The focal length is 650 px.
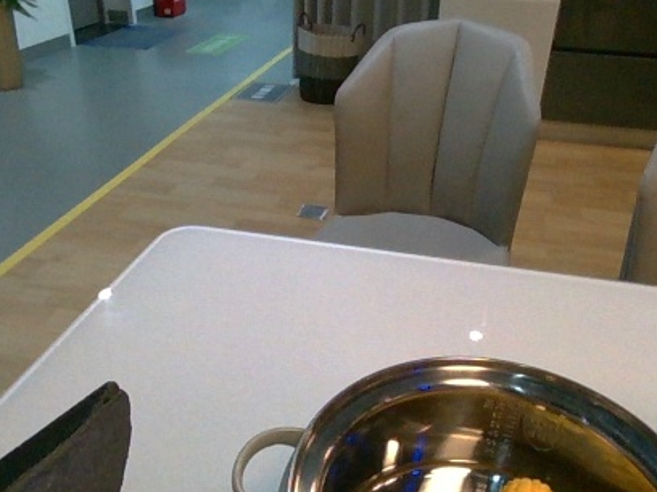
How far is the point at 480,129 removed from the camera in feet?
4.747

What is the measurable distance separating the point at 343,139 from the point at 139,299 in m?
0.851

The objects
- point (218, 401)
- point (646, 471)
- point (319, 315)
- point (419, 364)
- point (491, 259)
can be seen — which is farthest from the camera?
point (491, 259)

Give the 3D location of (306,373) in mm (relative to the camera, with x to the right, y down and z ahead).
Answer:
(-23, 134, 669)

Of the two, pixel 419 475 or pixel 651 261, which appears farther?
pixel 651 261

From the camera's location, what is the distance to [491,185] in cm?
145.8

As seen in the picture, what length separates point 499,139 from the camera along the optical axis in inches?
55.28

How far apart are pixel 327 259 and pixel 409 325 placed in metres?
0.178

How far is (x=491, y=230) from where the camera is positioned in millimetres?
1495

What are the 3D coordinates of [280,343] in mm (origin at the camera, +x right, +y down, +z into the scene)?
(-53, 109, 716)

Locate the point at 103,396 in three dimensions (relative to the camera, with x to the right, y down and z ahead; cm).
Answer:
(-3.3, 2.2, 9.2)

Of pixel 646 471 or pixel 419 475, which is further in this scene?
pixel 419 475

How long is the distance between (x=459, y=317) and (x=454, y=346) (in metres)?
0.057

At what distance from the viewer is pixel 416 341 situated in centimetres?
72.2

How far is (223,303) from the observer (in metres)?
0.780

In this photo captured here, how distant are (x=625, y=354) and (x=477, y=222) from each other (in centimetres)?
84.4

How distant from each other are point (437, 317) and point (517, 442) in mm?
328

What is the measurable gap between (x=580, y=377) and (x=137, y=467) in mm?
453

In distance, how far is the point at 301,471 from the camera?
37.4 centimetres

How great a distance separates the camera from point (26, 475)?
75 millimetres

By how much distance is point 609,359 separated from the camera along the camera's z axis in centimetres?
70.3

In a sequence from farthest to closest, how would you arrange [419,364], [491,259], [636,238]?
[491,259], [636,238], [419,364]

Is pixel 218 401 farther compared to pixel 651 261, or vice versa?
pixel 651 261
